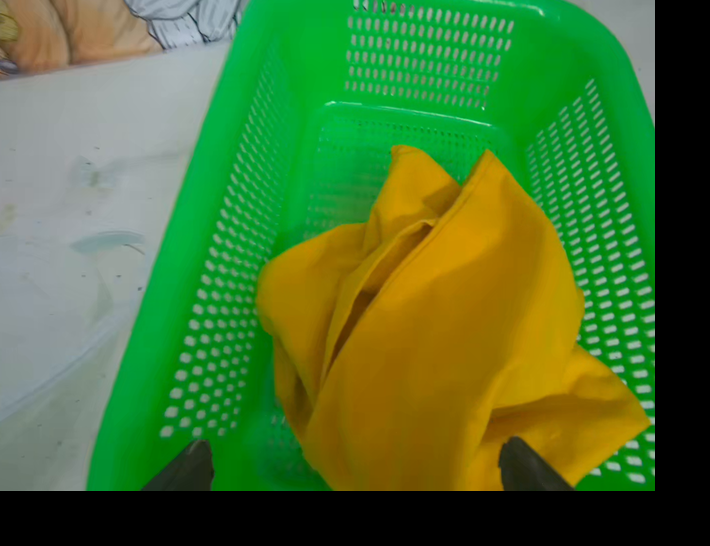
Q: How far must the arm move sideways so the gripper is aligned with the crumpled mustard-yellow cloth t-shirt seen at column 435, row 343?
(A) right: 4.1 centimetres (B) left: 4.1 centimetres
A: A
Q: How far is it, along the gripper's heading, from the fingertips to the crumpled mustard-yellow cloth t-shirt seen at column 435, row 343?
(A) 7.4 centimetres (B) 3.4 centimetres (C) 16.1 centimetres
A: A
